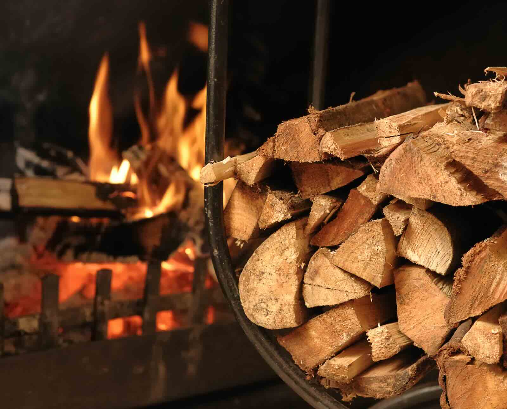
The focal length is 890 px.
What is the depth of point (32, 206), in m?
1.517
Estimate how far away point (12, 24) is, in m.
1.494
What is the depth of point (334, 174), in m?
1.084
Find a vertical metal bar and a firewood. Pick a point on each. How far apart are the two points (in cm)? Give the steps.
Vertical metal bar: pixel (49, 311), depth ≈ 148.1 cm
Firewood: pixel (331, 119), depth ≈ 109.0 cm
Offset in the image plane ≈ 51.8 cm
Depth offset = 148.1 − 109.0 = 39.1 cm
Total distance = √(offset in the image plane² + depth offset²) = √(51.8² + 39.1²) = 64.9 cm
